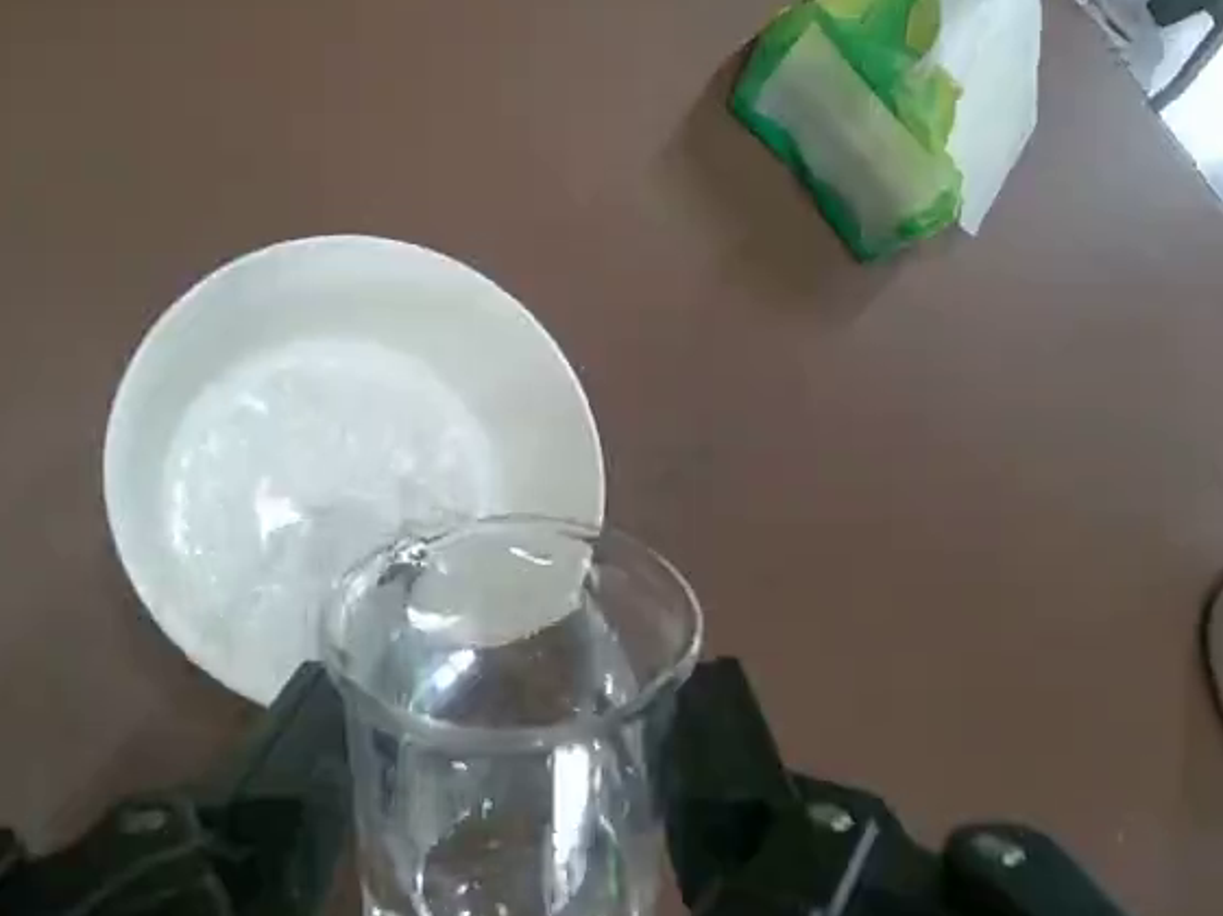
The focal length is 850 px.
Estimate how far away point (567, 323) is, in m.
0.293
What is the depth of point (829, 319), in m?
0.353
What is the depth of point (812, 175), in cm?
36.3
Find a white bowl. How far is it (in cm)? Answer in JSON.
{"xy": [343, 393], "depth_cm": 23.8}
